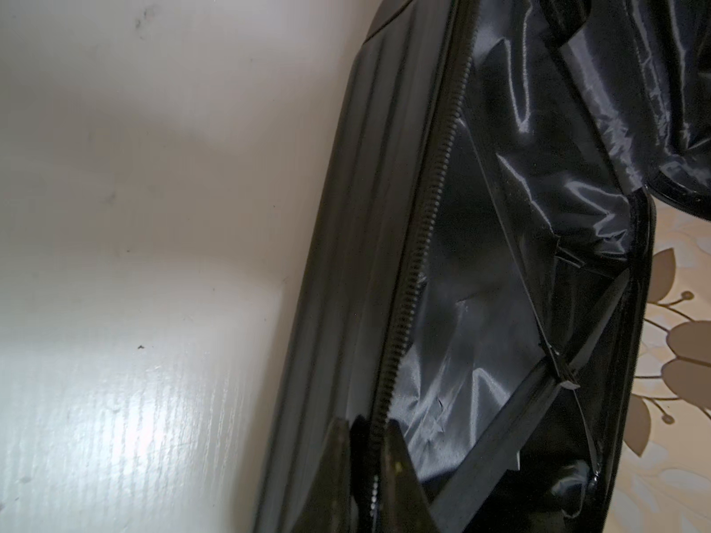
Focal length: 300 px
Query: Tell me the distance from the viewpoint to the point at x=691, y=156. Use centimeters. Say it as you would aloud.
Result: Twenty-two centimetres.
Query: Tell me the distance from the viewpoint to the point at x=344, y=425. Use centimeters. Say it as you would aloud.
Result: Nine centimetres.
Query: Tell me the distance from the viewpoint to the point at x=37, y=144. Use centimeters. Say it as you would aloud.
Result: Eleven centimetres.
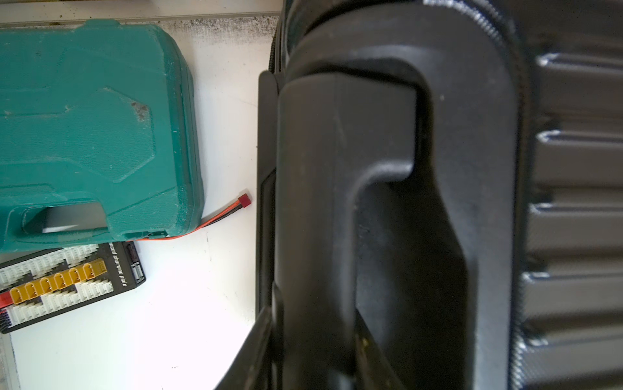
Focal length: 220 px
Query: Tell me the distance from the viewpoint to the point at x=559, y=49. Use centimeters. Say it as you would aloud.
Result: Eight centimetres.
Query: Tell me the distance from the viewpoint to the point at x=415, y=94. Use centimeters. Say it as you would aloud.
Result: Seven centimetres.
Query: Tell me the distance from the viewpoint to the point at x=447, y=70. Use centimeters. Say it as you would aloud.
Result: Seven centimetres.
